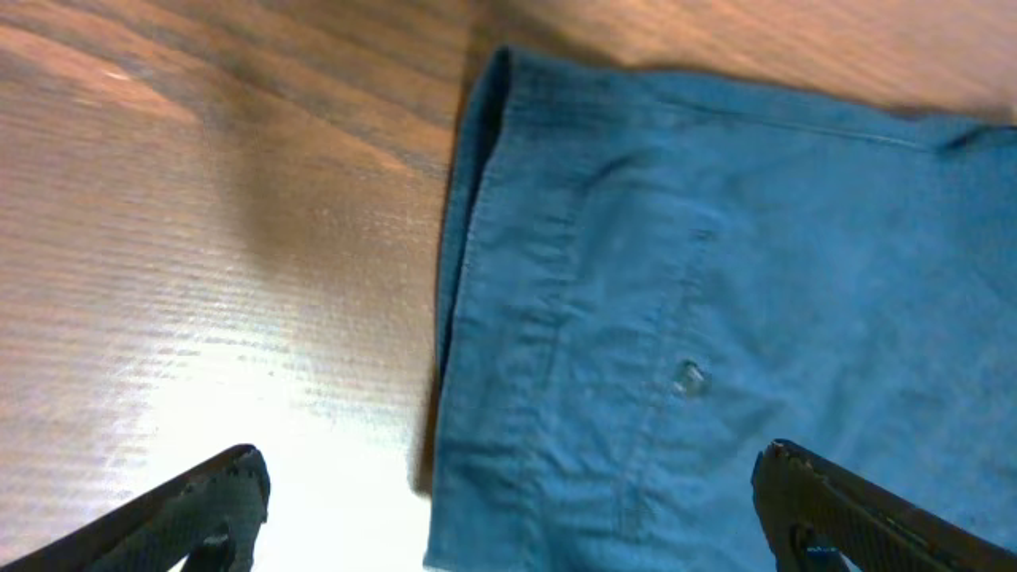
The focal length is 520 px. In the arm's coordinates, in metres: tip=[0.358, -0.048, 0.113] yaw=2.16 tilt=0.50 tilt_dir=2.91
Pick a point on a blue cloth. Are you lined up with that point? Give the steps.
Blue cloth: at (728, 278)
Spot straight below the gripper: (394, 332)
Offset right in the image ≈ 0.173 m
Offset up in the image ≈ 0.016 m
Image right, in the arm's axes = (cos(yaw), sin(yaw)) = (cos(2.16), sin(2.16)) = (-0.556, 0.831)
Image up, in the arm's axes = (-sin(yaw), cos(yaw)) = (-0.831, -0.556)
Move = offset right × image right + offset up × image up = 0.173 × (-0.556, 0.831) + 0.016 × (-0.831, -0.556) = (-0.109, 0.135) m
Goal = tip + move = (0.358, -0.048) + (-0.109, 0.135) = (0.249, 0.087) m
Length of the move = √((-0.109)² + 0.135²) = 0.174 m
Lined up (within 0.02 m)? 0.174 ≥ 0.02, so no
